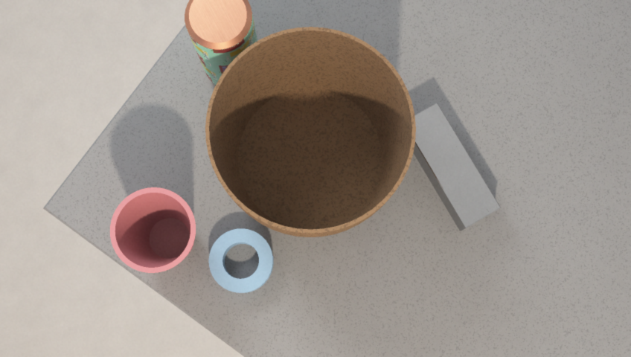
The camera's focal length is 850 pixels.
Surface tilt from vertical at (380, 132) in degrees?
around 11°
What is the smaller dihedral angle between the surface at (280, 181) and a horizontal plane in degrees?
around 0°
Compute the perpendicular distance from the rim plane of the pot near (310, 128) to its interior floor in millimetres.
around 132mm
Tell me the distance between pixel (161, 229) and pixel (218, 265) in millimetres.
around 64mm
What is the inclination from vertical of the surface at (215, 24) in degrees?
around 90°
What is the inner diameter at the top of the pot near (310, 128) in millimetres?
around 154mm
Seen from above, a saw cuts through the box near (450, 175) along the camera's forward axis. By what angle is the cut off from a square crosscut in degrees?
around 60°
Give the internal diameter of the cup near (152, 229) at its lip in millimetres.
around 60mm
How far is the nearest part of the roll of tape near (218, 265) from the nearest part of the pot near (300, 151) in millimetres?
around 12mm
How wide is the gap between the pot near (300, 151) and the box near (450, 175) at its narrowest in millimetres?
around 13mm
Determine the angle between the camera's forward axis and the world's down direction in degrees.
around 9°
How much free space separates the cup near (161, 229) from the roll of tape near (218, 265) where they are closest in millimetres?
around 16mm
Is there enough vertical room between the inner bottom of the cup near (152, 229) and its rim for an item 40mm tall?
yep
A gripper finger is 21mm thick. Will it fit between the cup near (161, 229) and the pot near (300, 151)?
yep
